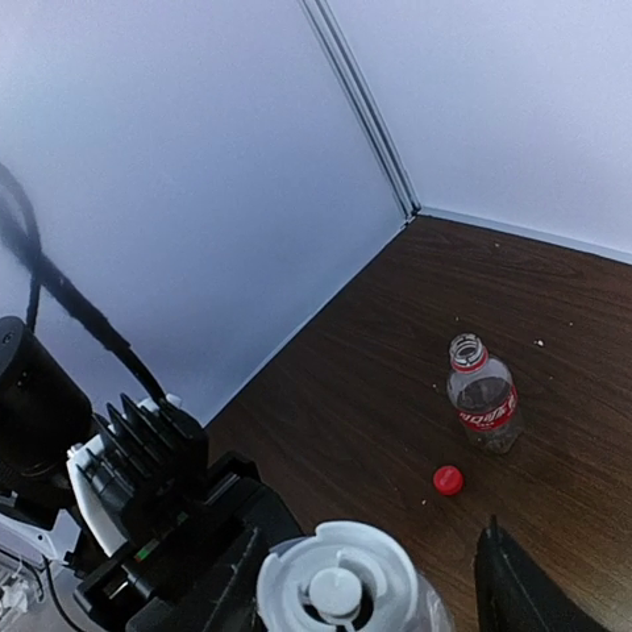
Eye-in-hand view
To correct an aim that landed on the small bottle at (483, 402) when the white cap at (333, 586) was the target, which way in the image should it move, right or left? Answer: left
Suppose a toy car drives from the red cap at (448, 481) straight to the photo's left side. Does it have to cross the middle of the photo? Answer: yes
If they were matching objects, which would take up fewer pixels in this wrist-camera shot, the white cap at (333, 586) or the small bottle at (483, 402)? Answer: the small bottle
If you subtract the horizontal image position of the small bottle at (483, 402) from that of the white cap at (333, 586), measured from the left edge, is the result positive? Answer: no
